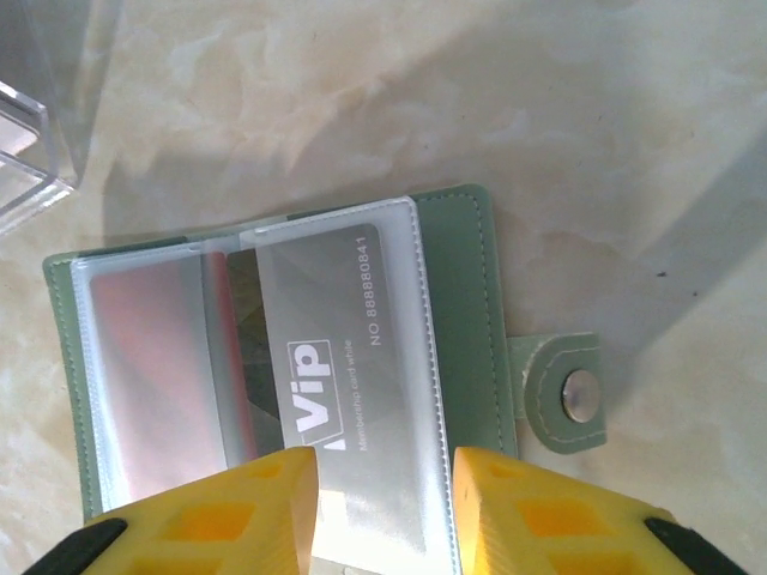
what's the in-plane offset to the grey card located at (342,342) from the tool tip's line
Answer in cm. No need to be exact. Don't use digits.
=> Left: one centimetre / up: one centimetre.
Which direction, left or right, aligns the end effector with the dark strip located at (243,347)?
=> Left.
Robot self-check: advance 2 centimetres in gripper direction; still short of the dark strip located at (243,347)? (Y/N)
=> Y.
Left/right offset of the reddish card located at (150,359) with respect to the end effector, in cm? No need to be exact. Don't use digits.
=> Left: eight centimetres.
find the forward offset of the reddish card located at (150,359) from the fingertips along the tool axis
Answer in cm. No need to be exact. Don't use digits.
=> Six centimetres.
6 centimetres forward along the gripper axis — would that still leave it short of the grey card located at (342,342)? (Y/N)
=> N.
